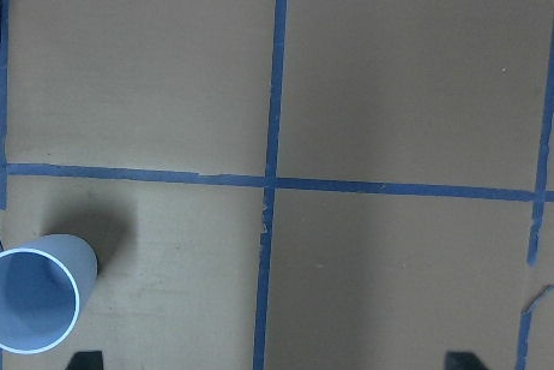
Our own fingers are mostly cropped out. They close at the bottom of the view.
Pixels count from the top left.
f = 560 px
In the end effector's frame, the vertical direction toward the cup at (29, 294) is down.
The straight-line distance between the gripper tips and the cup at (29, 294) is 36 cm.
